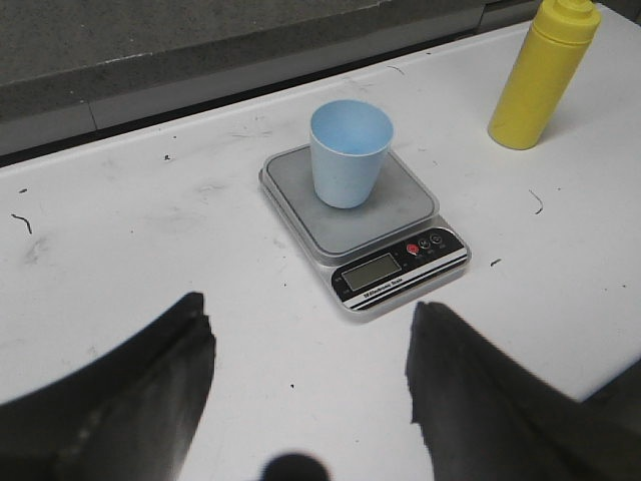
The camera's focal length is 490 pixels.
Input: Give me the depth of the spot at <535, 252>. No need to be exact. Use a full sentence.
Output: The spot at <535, 252> appears at a camera distance of 51 centimetres.
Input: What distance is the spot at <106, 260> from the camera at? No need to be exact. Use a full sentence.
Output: From where the picture was taken, the spot at <106, 260> is about 46 centimetres away.
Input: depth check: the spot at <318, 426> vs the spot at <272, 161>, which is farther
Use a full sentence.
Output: In this photo, of the spot at <318, 426> and the spot at <272, 161>, the more distant one is the spot at <272, 161>.
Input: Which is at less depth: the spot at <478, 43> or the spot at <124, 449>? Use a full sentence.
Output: Of the spot at <478, 43> and the spot at <124, 449>, the one in front from the camera's view is the spot at <124, 449>.
